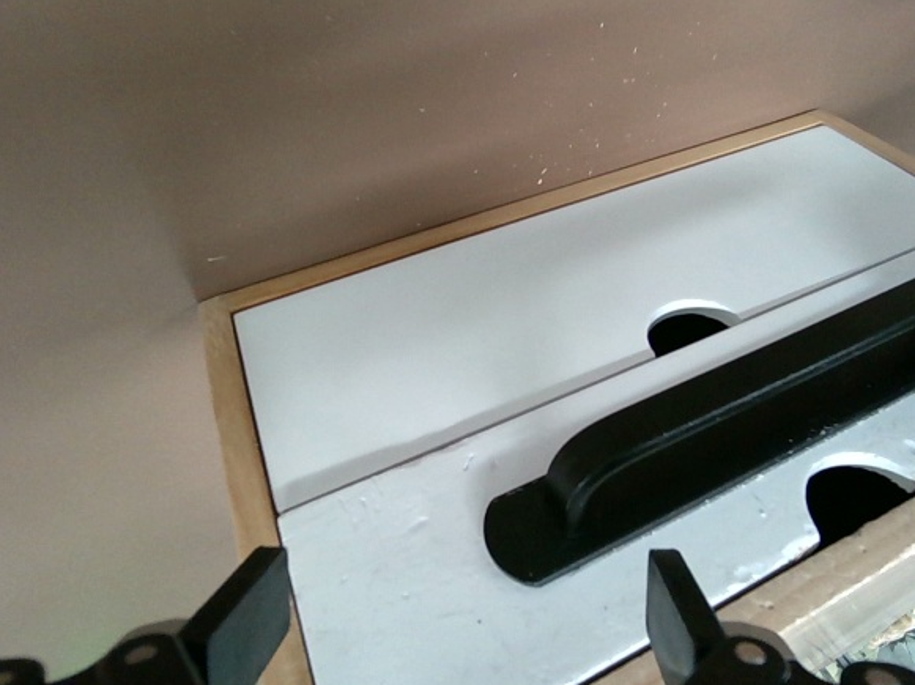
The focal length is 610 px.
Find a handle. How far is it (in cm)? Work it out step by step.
Pixel: (756, 421)
Endpoints: (711, 370), (762, 468)
Apparent size = sqrt((762 - 711)^2 + (468 - 370)^2) = 110 px
Real size ≈ 3.8 cm
Depth = focal length * real size / apparent size = 610 * 3.8 / 110 = 21.1 cm
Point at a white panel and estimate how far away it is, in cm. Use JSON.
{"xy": [411, 578], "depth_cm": 17.7}
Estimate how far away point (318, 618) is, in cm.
16.8
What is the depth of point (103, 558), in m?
0.33
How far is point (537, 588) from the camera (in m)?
0.17
